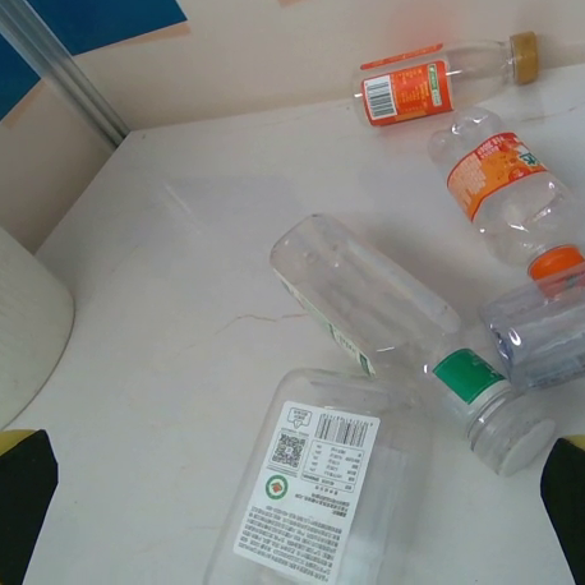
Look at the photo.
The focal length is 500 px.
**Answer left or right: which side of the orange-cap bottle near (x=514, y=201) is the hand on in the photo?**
left

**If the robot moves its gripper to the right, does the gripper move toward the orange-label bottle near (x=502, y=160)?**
yep

